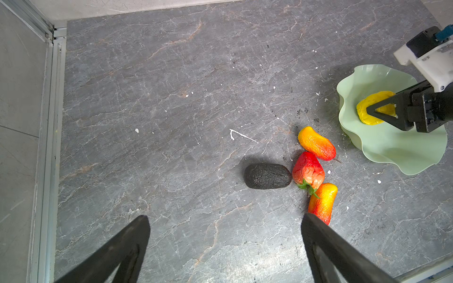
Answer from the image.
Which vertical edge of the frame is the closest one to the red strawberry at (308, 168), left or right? right
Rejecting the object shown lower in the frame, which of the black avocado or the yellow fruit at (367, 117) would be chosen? the yellow fruit
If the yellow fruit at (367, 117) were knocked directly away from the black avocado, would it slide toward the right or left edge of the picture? right
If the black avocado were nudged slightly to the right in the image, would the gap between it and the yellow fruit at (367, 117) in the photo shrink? yes
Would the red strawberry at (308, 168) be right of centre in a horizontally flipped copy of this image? no
